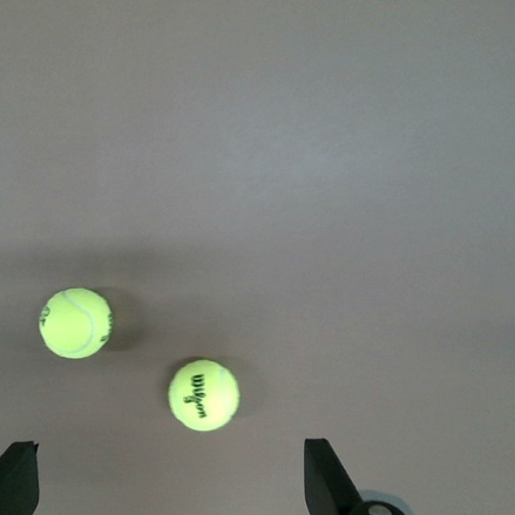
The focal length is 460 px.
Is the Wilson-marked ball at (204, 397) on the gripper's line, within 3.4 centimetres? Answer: no
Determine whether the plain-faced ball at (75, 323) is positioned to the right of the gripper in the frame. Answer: no
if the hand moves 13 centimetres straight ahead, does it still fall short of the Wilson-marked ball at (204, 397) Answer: yes
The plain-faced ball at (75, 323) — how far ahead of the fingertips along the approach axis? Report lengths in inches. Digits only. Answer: 10.0
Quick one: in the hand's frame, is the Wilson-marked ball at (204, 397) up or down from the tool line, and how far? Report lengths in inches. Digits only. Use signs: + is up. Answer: -3.0
